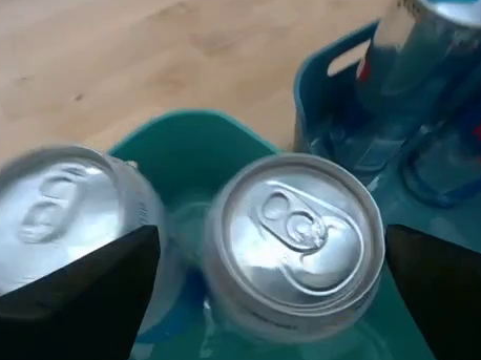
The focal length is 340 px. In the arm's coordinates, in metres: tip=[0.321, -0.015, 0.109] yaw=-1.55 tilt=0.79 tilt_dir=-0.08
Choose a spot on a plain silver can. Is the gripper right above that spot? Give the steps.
Plain silver can: pixel (294, 247)
Going straight down, the gripper lands at: (270, 240)
Error right in the picture ≈ 0.007 m
Error up in the picture ≈ -0.003 m
Picture right, in the arm's axes = (cos(yaw), sin(yaw)) = (cos(-1.55), sin(-1.55)) = (0.021, -1.000)
Picture up, in the arm's axes = (-sin(yaw), cos(yaw)) = (1.000, 0.021)
Move = error right × picture right + error up × picture up = 0.007 × (0.021, -1.000) + (-0.003) × (1.000, 0.021) = (-0.003, -0.007) m
Target = tip + move = (0.321, -0.015) + (-0.003, -0.007) = (0.318, -0.022) m
Length of the move = √((-0.003)² + (-0.007)²) = 0.008 m
Lined up (within 0.02 m)? 0.008 < 0.02, so yes
